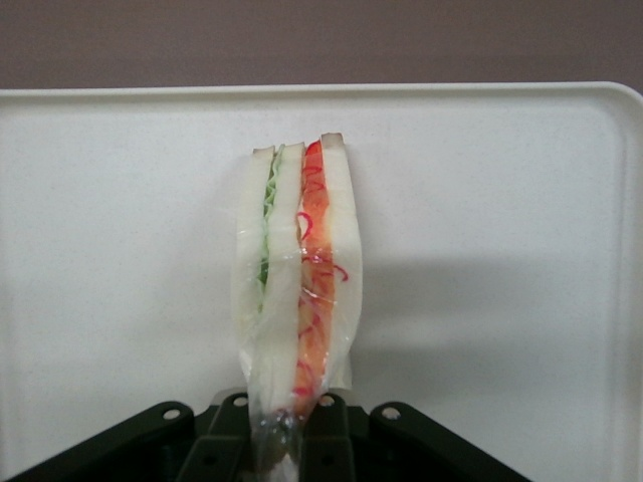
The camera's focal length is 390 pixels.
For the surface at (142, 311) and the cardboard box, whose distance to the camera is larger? no cardboard box in this image
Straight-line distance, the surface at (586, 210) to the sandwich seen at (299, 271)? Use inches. 7.1
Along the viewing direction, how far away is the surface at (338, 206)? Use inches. 6.4
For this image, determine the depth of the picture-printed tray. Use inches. picture-printed tray not visible
